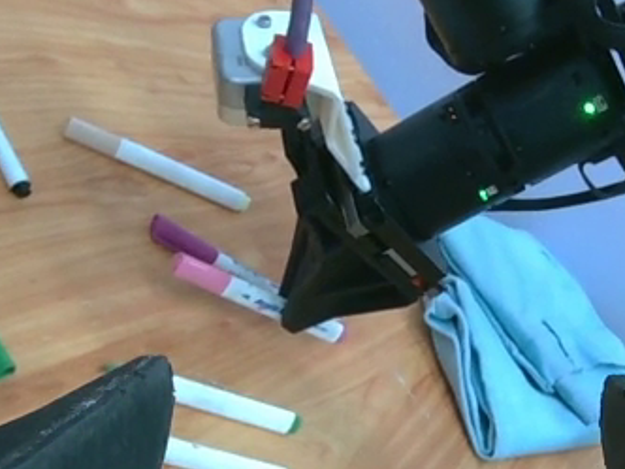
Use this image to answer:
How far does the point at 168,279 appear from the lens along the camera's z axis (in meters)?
0.42

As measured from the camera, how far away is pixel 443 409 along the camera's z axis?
51.5 centimetres

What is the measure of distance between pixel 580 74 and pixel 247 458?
235mm

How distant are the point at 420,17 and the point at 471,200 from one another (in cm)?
54.4

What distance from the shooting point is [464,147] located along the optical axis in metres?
0.32

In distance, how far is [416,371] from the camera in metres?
0.52

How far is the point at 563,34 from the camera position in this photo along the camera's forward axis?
30.4 centimetres

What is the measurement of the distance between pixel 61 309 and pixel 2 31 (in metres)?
0.19

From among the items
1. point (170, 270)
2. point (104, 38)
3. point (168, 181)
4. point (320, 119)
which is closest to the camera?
point (320, 119)

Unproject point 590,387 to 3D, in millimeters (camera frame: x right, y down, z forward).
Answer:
(243, 133, 617)

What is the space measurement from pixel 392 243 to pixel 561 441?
1.053ft

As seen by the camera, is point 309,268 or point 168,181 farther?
point 168,181

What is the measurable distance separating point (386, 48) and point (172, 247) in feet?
1.65

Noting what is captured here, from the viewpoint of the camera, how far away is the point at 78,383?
13.28 inches

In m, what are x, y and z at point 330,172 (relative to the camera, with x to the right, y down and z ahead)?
(0.009, -0.027, 0.329)

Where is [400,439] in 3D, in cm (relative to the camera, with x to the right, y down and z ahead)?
(5.6, 13.2, 46.4)

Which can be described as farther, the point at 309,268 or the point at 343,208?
the point at 309,268

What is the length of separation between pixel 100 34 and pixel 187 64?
72 millimetres

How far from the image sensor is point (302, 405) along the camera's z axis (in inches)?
16.68

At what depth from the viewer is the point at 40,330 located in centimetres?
34.2

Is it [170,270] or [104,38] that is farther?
[104,38]

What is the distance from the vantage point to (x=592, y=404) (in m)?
0.60

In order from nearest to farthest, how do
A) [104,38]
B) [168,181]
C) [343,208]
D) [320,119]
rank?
[320,119] < [343,208] < [168,181] < [104,38]
